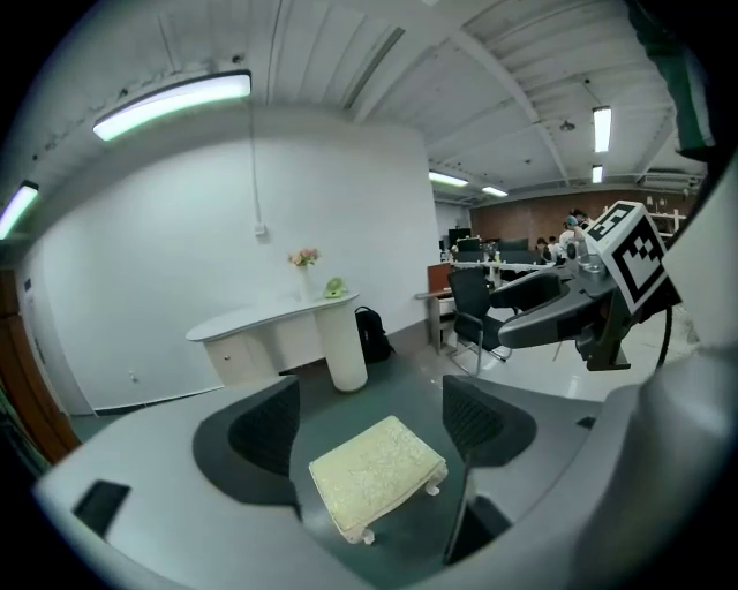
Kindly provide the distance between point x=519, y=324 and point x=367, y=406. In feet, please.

About 4.3 feet.

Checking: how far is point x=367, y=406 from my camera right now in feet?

About 3.7 feet.

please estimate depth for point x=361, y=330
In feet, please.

About 5.2 feet.

